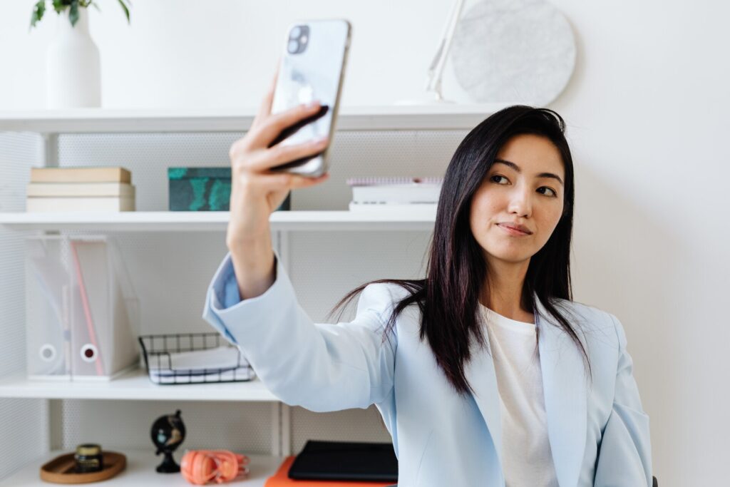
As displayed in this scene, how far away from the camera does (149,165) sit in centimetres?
210

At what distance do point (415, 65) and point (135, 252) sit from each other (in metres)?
1.00

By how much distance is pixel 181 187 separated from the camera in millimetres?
1793

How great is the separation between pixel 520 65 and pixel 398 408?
1245 mm

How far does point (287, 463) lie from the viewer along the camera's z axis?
192cm

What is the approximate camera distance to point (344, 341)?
0.93 metres

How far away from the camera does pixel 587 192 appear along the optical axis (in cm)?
199

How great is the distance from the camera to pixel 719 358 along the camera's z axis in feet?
6.48

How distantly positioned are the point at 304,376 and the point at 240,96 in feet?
4.67

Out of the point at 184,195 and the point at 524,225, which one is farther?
the point at 184,195

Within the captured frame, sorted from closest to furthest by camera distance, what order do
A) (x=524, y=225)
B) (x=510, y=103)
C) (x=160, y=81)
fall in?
1. (x=524, y=225)
2. (x=510, y=103)
3. (x=160, y=81)

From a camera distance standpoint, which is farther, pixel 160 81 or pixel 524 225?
pixel 160 81

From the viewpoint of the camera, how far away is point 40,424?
2.10 meters

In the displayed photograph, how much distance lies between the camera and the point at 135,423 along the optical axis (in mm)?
2129

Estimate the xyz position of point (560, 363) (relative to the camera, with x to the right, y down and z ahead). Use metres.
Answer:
(0.32, 0.20, 1.15)

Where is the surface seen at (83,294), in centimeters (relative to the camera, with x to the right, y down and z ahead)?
(-74, 13, 185)

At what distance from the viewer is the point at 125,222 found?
68.2 inches

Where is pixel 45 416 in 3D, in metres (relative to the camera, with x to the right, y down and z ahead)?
(-0.96, 0.52, 2.12)

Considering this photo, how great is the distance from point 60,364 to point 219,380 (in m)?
0.43

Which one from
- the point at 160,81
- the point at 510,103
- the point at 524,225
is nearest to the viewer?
the point at 524,225

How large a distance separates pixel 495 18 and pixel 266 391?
120 cm

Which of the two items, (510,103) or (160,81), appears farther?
(160,81)

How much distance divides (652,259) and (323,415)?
1050 mm
